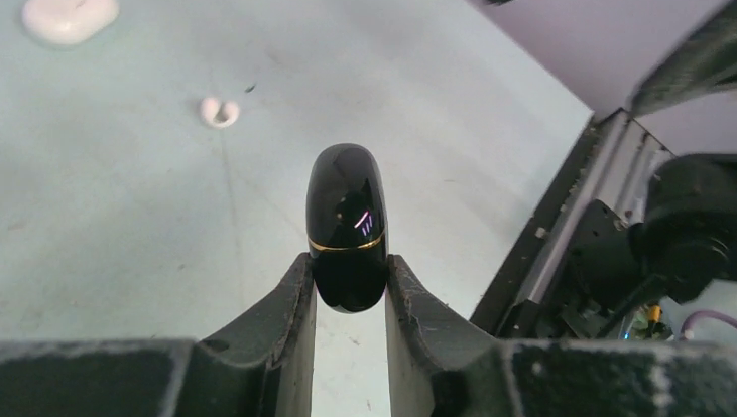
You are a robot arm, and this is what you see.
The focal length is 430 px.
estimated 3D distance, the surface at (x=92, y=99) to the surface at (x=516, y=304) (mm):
355
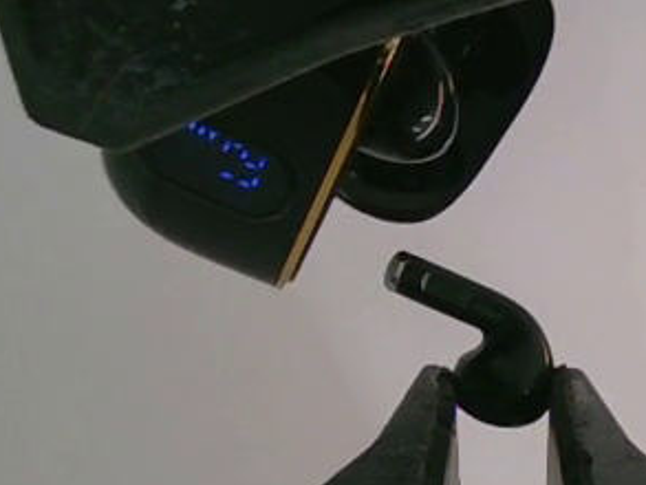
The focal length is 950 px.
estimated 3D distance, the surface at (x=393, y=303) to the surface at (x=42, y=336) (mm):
260
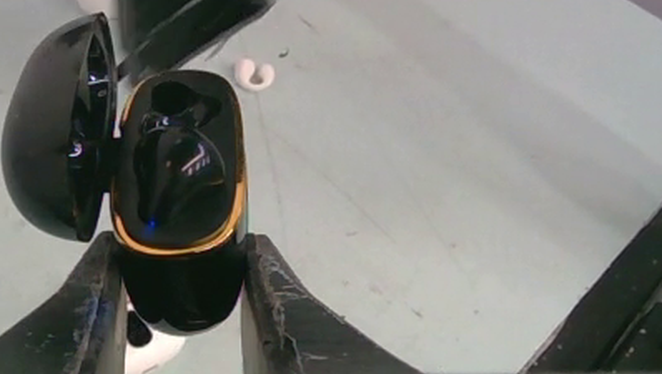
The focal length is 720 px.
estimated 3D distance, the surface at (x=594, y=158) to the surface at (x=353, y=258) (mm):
223
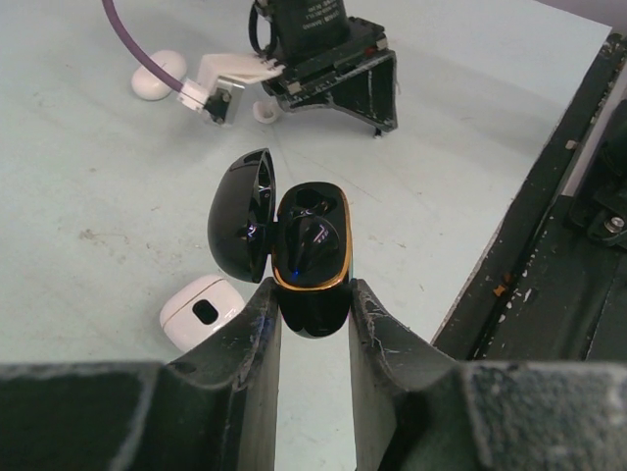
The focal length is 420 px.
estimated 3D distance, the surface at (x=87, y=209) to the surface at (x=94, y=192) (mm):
18
